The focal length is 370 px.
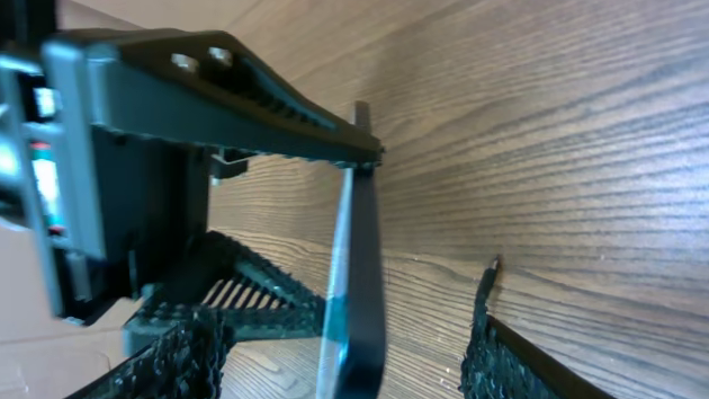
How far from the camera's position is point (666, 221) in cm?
19.2

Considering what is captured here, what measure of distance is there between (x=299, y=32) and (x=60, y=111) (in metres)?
0.443

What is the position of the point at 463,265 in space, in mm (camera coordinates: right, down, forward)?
(82, 50, 279)

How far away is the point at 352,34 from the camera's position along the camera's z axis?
40.4 centimetres

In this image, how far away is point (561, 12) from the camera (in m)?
0.241

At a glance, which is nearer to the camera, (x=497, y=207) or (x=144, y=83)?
(x=144, y=83)

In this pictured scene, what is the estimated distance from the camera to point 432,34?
31.9 cm

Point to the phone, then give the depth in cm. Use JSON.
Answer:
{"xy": [355, 291], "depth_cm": 7.7}

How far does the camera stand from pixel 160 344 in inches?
2.79

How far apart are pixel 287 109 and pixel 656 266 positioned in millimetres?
206

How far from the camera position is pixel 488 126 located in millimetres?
272

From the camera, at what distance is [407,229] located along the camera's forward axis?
0.323 meters

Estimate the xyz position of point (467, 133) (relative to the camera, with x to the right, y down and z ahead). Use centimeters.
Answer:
(8.8, -5.1, 28.6)

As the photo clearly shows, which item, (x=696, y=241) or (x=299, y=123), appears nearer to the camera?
(x=299, y=123)

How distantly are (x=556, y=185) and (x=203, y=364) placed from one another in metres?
0.228

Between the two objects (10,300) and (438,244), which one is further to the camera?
(10,300)

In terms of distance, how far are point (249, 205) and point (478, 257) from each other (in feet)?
1.266

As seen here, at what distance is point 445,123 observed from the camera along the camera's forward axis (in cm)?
30.2
